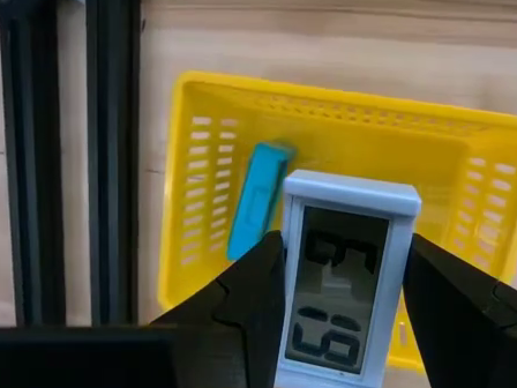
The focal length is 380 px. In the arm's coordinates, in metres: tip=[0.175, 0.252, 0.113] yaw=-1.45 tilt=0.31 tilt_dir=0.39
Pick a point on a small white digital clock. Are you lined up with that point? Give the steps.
Small white digital clock: pixel (347, 292)
Where the gripper would land: (343, 256)
Offset right in the picture ≈ 0.001 m
Offset up in the picture ≈ -0.006 m
Picture right, in the arm's axes = (cos(yaw), sin(yaw)) = (cos(-1.45), sin(-1.45)) = (0.121, -0.993)
Picture up, in the arm's axes = (-sin(yaw), cos(yaw)) = (0.993, 0.121)
Move = offset right · picture right + offset up · picture up = 0.001 · (0.121, -0.993) + (-0.006) · (0.993, 0.121) = (-0.006, -0.002) m
Target = tip + move = (0.175, 0.252) + (-0.006, -0.002) = (0.169, 0.250) m
Distance to move = √((-0.006)² + (-0.002)²) = 0.006 m
Lined up (within 0.02 m)? 0.006 < 0.02, so yes
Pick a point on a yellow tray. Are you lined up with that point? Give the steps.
Yellow tray: pixel (515, 200)
Where the gripper would land: (343, 256)
Offset right in the picture ≈ 0.070 m
Offset up in the picture ≈ 0.013 m
Picture right, in the arm's axes = (cos(yaw), sin(yaw)) = (cos(-1.45), sin(-1.45)) = (0.121, -0.993)
Picture up, in the arm's axes = (-sin(yaw), cos(yaw)) = (0.993, 0.121)
Move = offset right · picture right + offset up · picture up = 0.070 · (0.121, -0.993) + 0.013 · (0.993, 0.121) = (0.021, -0.068) m
Target = tip + move = (0.175, 0.252) + (0.021, -0.068) = (0.196, 0.184) m
Distance to move = √(0.021² + (-0.068)²) = 0.071 m
Lined up (within 0.02 m)? 0.071 ≥ 0.02, so no
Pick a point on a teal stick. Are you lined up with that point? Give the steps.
Teal stick: pixel (257, 200)
Where the gripper would land: (343, 256)
Offset right in the picture ≈ -0.041 m
Offset up in the picture ≈ 0.011 m
Picture right, in the arm's axes = (cos(yaw), sin(yaw)) = (cos(-1.45), sin(-1.45)) = (0.121, -0.993)
Picture up, in the arm's axes = (-sin(yaw), cos(yaw)) = (0.993, 0.121)
Move = offset right · picture right + offset up · picture up = -0.041 · (0.121, -0.993) + 0.011 · (0.993, 0.121) = (0.006, 0.042) m
Target = tip + move = (0.175, 0.252) + (0.006, 0.042) = (0.181, 0.294) m
Distance to move = √(0.006² + 0.042²) = 0.042 m
Lined up (within 0.02 m)? 0.042 ≥ 0.02, so no
